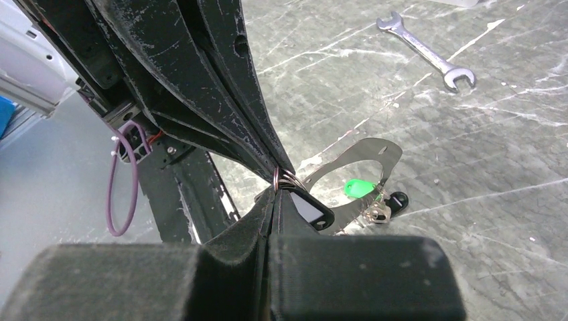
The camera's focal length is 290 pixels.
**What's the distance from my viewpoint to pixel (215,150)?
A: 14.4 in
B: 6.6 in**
B: 6.6 in

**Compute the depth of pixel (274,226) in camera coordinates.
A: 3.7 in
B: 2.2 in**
A: 3.7 in

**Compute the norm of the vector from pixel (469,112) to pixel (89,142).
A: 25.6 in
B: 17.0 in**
A: 25.6 in

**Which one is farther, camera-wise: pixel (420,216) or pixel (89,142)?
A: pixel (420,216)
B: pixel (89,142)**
B: pixel (89,142)

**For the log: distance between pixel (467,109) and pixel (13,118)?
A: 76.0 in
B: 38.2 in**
B: 38.2 in

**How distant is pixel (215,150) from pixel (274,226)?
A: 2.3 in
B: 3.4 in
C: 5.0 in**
B: 3.4 in

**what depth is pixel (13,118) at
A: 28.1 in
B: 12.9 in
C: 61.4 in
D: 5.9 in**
A: 28.1 in

